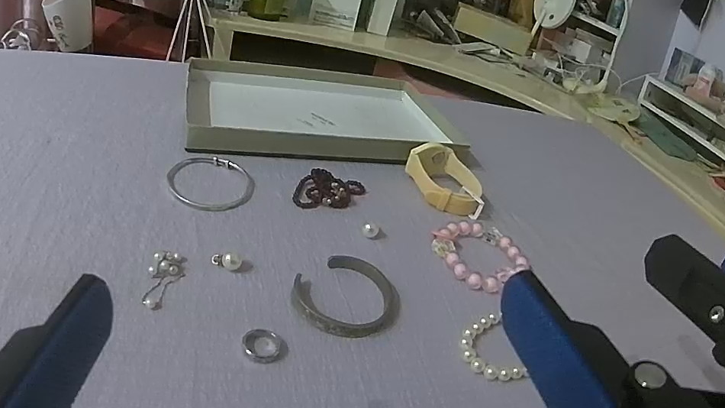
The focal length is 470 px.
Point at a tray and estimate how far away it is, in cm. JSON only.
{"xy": [312, 140], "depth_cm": 43.7}
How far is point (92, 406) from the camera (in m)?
0.187
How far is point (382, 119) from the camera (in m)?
0.571
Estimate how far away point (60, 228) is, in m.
0.293
